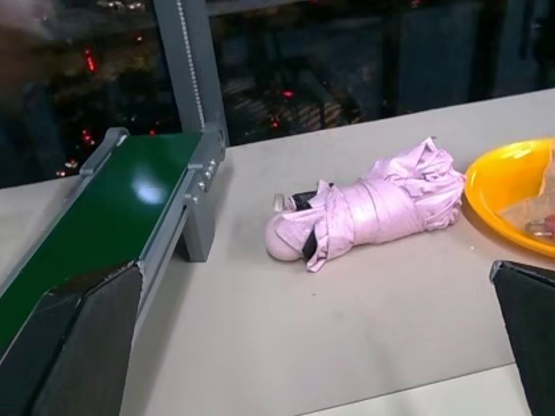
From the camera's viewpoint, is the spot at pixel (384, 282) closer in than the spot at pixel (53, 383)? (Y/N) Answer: N
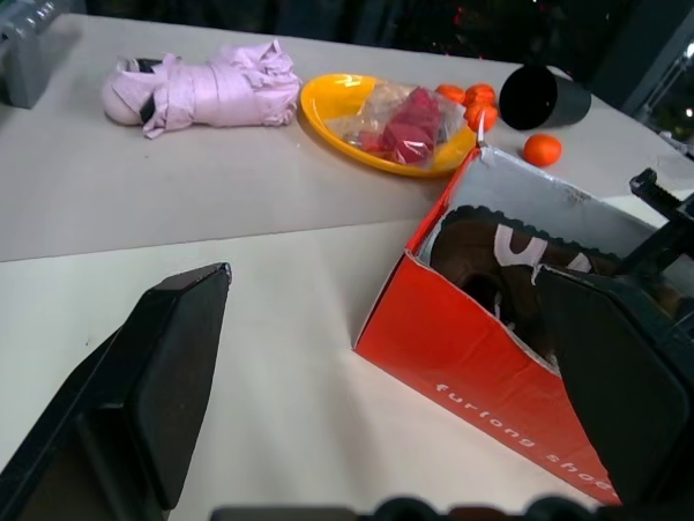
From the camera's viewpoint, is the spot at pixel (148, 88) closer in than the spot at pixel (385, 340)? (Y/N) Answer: N
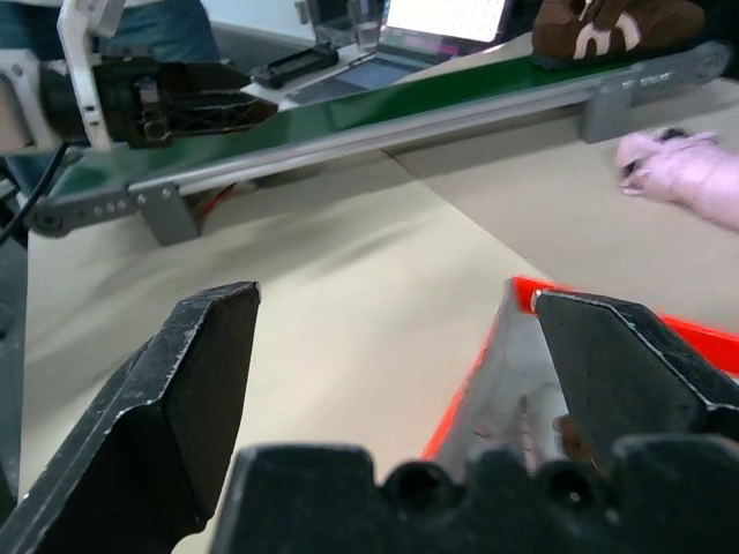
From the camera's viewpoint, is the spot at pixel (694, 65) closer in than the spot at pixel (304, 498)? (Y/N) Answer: N
